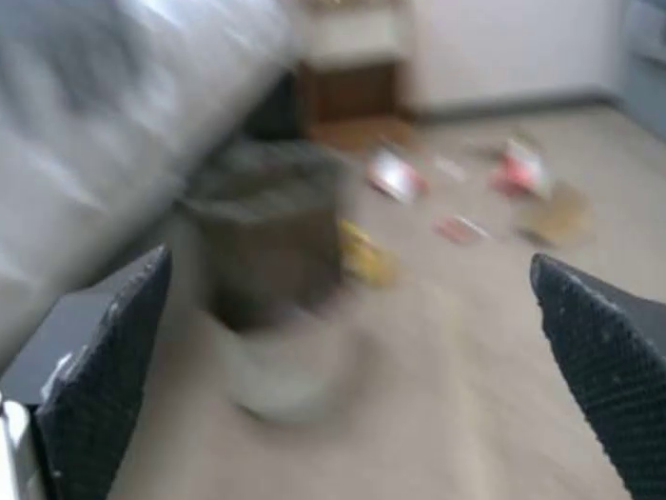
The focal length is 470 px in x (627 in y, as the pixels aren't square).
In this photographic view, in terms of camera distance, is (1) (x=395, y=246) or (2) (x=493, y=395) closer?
(2) (x=493, y=395)

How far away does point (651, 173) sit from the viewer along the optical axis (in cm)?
131.7

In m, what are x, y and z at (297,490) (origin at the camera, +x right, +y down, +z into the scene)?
(-0.045, 0.223, 0.570)

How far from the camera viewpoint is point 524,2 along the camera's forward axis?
1.840m

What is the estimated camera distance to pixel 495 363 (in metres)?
0.745

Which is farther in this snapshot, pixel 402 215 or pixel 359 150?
pixel 359 150

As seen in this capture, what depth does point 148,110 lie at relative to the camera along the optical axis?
26.48 inches

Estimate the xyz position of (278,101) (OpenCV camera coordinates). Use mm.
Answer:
(-190, -382, 1591)

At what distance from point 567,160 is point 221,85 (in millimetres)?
1079

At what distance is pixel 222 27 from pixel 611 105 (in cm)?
163.4

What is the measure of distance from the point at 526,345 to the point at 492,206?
21.07 inches

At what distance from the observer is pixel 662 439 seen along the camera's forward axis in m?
0.086

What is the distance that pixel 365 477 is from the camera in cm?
58.2

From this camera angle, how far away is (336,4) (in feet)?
5.284

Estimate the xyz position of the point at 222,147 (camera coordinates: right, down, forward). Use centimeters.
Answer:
(-25.7, -17.8, 105.8)

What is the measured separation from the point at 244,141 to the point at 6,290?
0.913 meters

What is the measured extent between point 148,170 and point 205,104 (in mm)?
245

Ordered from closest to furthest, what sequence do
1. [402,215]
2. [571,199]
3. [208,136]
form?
[208,136]
[571,199]
[402,215]

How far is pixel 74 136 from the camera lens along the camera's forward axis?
0.518 meters

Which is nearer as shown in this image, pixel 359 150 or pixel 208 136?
pixel 208 136

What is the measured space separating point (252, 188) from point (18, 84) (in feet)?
1.246

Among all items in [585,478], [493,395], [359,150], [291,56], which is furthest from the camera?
[359,150]

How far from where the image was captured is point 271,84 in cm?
140.9
